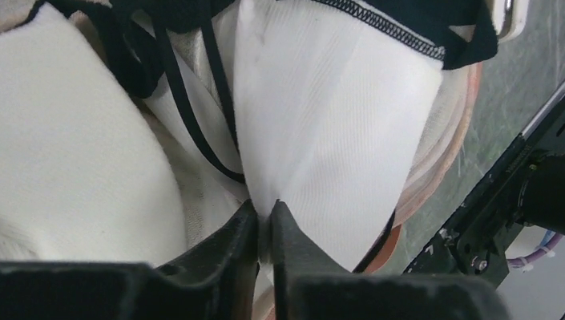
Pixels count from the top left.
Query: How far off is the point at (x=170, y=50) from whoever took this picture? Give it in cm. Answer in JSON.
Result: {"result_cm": 13.0}
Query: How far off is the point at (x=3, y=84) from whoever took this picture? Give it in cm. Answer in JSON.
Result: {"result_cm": 9.9}
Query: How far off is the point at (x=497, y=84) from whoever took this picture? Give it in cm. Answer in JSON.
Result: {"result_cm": 27.0}
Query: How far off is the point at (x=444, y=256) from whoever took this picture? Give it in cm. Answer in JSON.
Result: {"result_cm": 28.5}
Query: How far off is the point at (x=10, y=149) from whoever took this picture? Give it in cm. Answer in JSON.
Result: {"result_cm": 10.3}
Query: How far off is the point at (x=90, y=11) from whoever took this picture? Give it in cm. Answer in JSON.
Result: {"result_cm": 11.8}
